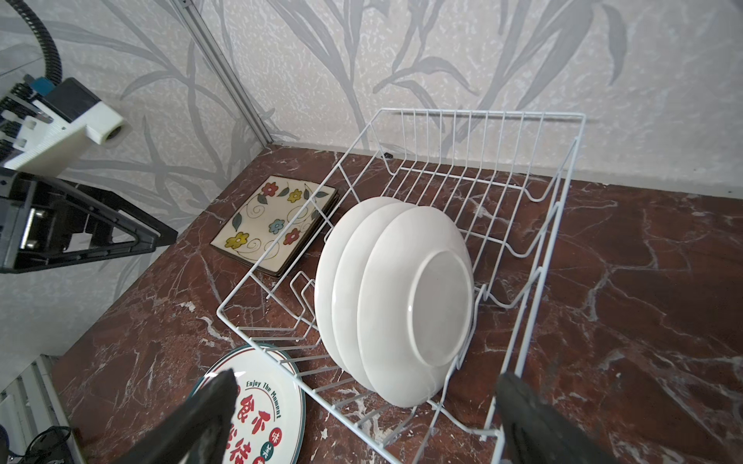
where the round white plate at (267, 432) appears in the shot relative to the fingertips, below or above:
Below
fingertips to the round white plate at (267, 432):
Left by 12 centimetres, down by 28 centimetres and forward by 14 centimetres
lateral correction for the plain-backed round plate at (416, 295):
Right
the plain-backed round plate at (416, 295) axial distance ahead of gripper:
13 centimetres
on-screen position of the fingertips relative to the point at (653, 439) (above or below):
Above
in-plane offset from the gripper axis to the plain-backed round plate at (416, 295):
Right by 5 centimetres and down by 7 centimetres
